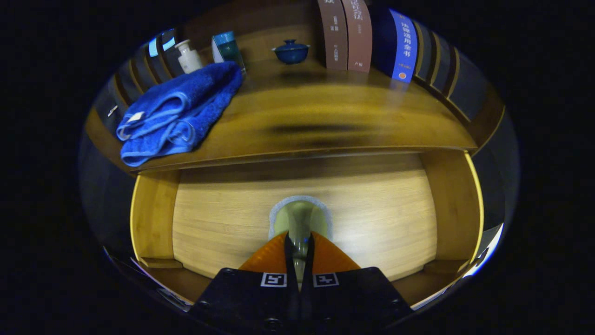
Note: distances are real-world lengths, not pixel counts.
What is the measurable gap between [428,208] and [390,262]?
0.123m

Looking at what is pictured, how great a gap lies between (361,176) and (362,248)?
0.126 m

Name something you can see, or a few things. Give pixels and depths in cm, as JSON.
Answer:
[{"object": "open wooden drawer", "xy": [372, 218], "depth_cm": 19.5}]

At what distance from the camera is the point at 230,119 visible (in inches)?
5.53

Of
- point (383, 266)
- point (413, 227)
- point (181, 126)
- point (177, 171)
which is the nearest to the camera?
point (181, 126)

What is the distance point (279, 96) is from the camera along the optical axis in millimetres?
153

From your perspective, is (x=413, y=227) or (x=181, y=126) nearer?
(x=181, y=126)

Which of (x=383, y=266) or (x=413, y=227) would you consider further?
(x=413, y=227)

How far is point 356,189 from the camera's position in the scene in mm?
218

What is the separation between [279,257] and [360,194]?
0.165 metres

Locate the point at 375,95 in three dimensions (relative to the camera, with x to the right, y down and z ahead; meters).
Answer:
(0.090, -0.108, 0.144)

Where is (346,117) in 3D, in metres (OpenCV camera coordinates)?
(0.042, -0.059, 0.127)

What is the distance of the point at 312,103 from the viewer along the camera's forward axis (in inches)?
5.54

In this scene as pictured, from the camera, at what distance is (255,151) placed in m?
0.115

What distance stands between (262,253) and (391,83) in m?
0.291

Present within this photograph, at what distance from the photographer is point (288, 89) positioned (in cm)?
15.9

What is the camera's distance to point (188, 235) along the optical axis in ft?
0.659

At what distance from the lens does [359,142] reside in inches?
4.40
